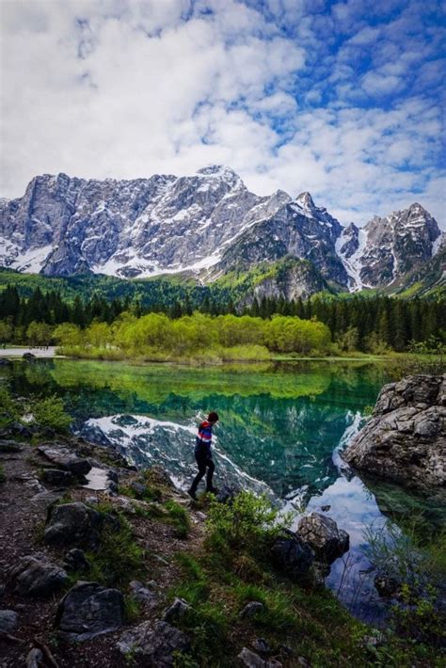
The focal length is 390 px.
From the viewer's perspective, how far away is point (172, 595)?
24.1ft

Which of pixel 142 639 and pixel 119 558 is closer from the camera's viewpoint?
pixel 142 639

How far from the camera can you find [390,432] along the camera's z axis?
21672 millimetres

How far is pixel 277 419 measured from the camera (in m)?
35.7

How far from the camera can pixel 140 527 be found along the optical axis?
10.6 m

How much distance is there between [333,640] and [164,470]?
1252cm

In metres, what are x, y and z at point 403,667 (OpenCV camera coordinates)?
(3.18, 5.89, 6.86)

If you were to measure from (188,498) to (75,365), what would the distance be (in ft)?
232

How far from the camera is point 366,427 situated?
80.7 ft

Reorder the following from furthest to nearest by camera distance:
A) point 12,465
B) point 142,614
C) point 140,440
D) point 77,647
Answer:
point 140,440
point 12,465
point 142,614
point 77,647

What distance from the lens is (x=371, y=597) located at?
10.4m

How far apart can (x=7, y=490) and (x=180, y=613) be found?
7211mm

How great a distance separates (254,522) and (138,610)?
173 inches

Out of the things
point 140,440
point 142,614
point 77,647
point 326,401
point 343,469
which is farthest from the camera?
point 326,401

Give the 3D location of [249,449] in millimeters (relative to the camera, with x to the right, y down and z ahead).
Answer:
(1799, 7734, 26062)

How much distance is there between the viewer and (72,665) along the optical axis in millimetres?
5371

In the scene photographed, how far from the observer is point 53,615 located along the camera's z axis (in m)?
6.18

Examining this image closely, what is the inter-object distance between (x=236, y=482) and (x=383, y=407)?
36.9 ft

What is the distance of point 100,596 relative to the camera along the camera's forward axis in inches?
255

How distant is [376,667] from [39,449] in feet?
44.2

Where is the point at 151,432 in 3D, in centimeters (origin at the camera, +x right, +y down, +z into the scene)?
(-538, 735, 2903)

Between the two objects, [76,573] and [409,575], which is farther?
[409,575]

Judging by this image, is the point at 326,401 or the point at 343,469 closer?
the point at 343,469
